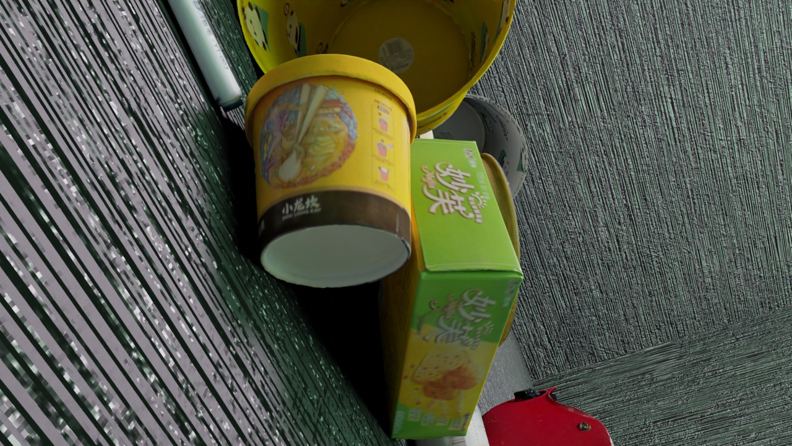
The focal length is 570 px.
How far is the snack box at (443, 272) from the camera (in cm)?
47.1
